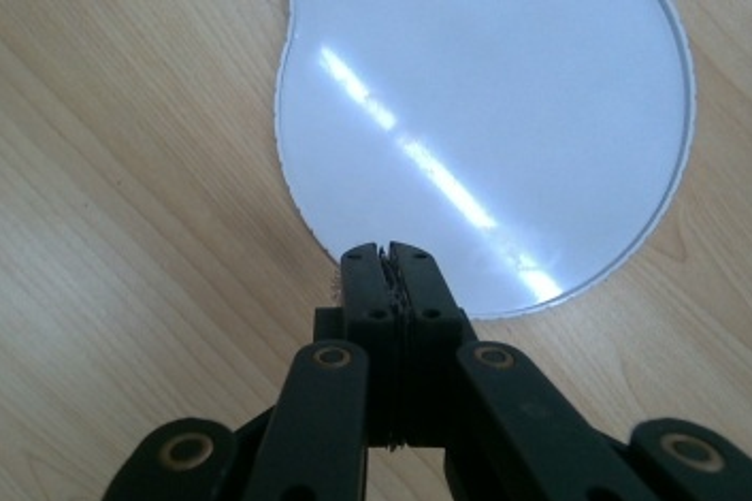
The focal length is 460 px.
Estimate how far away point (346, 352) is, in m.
0.075
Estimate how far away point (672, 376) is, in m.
0.207
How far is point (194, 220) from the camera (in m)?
0.207
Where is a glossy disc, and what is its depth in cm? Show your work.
Position in the image: (484, 120)
Endpoints: (282, 158), (684, 158)
Apparent size = 684 − 282 = 402 px
True size ≈ 16.6 cm
Depth = focal length × true size ÷ apparent size = 460 × 16.6 ÷ 402 = 19.0 cm
